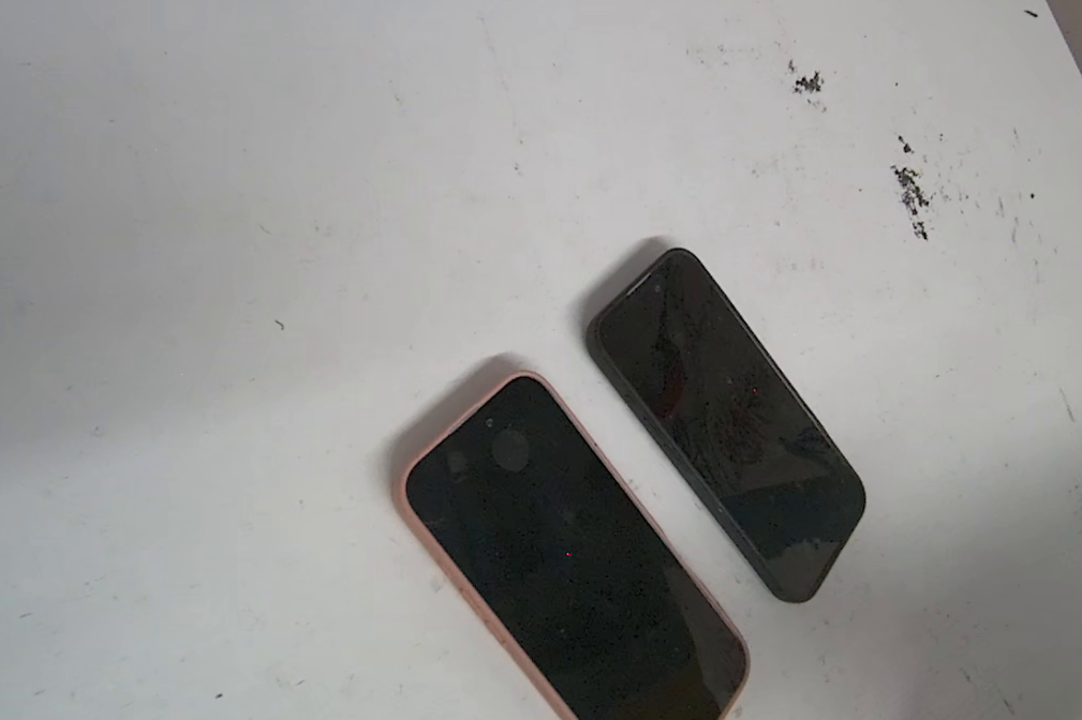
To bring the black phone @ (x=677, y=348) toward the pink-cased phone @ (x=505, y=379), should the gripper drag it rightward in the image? no
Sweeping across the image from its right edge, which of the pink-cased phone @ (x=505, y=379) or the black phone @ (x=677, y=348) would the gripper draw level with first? the black phone
